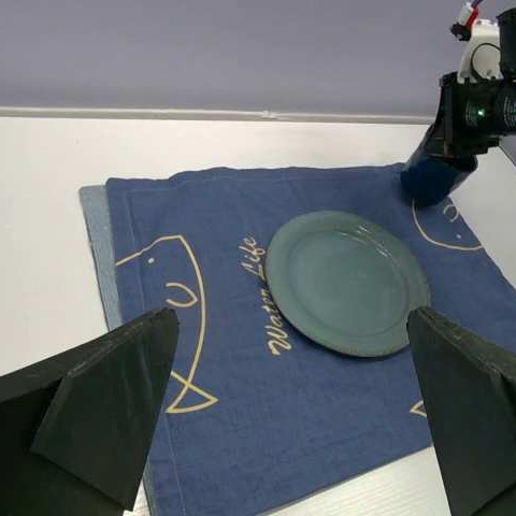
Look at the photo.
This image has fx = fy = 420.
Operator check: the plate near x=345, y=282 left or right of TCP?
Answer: right
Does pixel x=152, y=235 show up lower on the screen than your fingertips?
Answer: no
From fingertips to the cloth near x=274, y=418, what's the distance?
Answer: about 301 millimeters
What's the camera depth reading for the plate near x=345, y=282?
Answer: about 540 millimeters
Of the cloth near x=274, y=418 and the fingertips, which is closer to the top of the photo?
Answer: the fingertips
